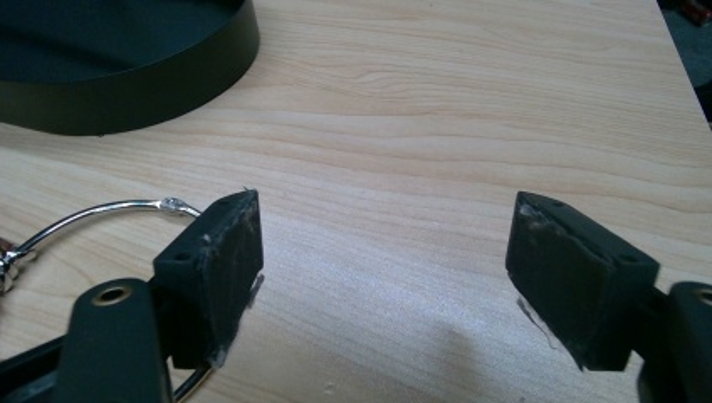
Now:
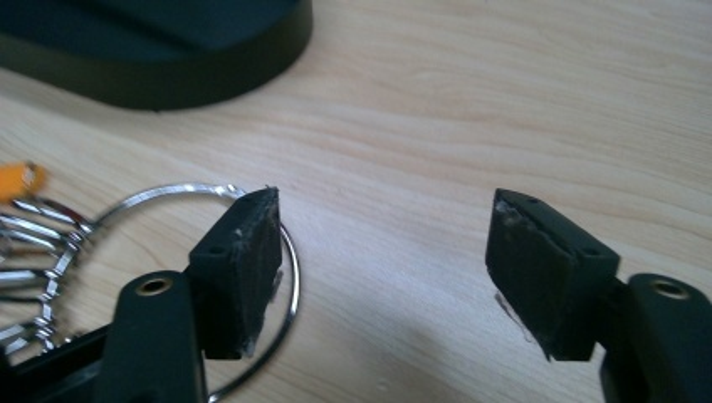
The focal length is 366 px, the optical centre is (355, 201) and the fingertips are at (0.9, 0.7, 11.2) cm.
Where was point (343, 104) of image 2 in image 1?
[289, 111]
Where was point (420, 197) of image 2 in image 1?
[368, 192]
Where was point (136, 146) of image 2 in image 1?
[75, 170]
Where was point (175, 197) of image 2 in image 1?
[114, 215]
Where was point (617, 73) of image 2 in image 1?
[562, 58]
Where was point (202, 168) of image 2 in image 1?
[143, 185]
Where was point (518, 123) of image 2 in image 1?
[466, 113]
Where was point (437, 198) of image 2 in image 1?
[385, 192]
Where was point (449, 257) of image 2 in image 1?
[399, 249]
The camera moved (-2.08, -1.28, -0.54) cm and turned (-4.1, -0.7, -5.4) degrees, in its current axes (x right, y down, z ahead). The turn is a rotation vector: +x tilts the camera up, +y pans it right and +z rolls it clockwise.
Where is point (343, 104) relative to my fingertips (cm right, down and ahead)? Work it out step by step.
Same point in image 1: (289, 111)
Lens distortion: small
Corrected for the turn = (289, 111) rotated by (4.1, 0.7, 5.4) degrees = (302, 77)
Disparity in x = 302 - 343 = -41 px
Pixels from centre = 302 - 355 = -53 px
Depth = (focal length × move right - pixels from centre × move ahead) / disparity = (366 × (-2.08) - (-53) × (-0.54)) / (-41) = (-761.28 - 28.62) / (-41) = -789.9 / (-41) = 19.3 cm
Right of the camera = (x - centre x) × depth / focal length = (343 - 355) × 19.3 / 366 = -0.6 cm
Down from the camera = (y - centre y) × depth / focal length = (104 - 201) × 19.3 / 366 = -5.1 cm
From the fingertips = (right, down, depth) - fingertips = (-0.6, -5.1, 19.3) - (0.9, 0.7, 11.2) = (-1.5, -5.8, 8.1) cm
Between the fingers? no
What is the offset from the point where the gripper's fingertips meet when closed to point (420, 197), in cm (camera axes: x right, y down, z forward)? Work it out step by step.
Same point in image 1: (368, 192)
Lens distortion: small
Corrected for the turn = (368, 192) rotated by (4.1, 0.7, 5.4) degrees = (375, 167)
Disparity in x = 375 - 420 = -45 px
Pixels from centre = 375 - 355 = 20 px
Depth = (focal length × move right - pixels from centre × move ahead) / disparity = (366 × (-2.08) - 20 × (-0.54)) / (-45) = (-761.28 - (-10.8)) / (-45) = -750.48 / (-45) = 16.7 cm
Right of the camera = (x - centre x) × depth / focal length = (420 - 355) × 16.7 / 366 = 3.0 cm
Down from the camera = (y - centre y) × depth / focal length = (197 - 201) × 16.7 / 366 = -0.2 cm
From the fingertips = (right, down, depth) - fingertips = (3.0, -0.2, 16.7) - (0.9, 0.7, 11.2) = (2.1, -0.9, 5.5) cm
Between the fingers? no
